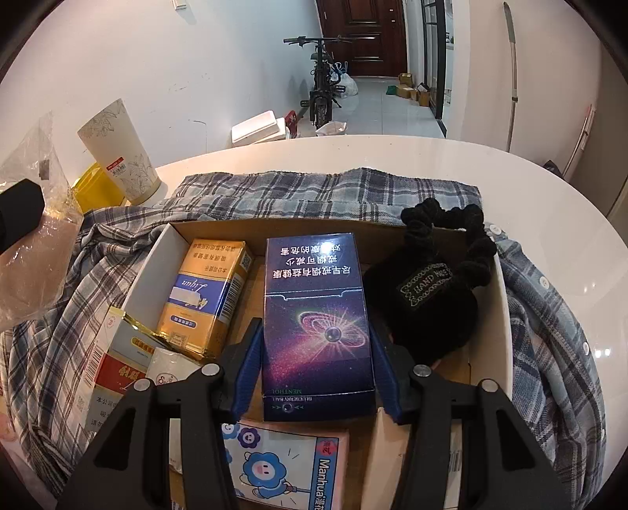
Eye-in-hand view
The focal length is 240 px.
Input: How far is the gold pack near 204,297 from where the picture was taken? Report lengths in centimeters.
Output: About 15.0 cm
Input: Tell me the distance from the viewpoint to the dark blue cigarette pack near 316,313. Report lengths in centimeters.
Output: About 10.9 cm
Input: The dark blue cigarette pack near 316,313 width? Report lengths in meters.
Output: About 0.048 m
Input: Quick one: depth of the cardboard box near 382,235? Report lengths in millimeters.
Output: About 137 mm
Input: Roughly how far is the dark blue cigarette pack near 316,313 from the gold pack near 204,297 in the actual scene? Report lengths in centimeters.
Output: About 8.6 cm
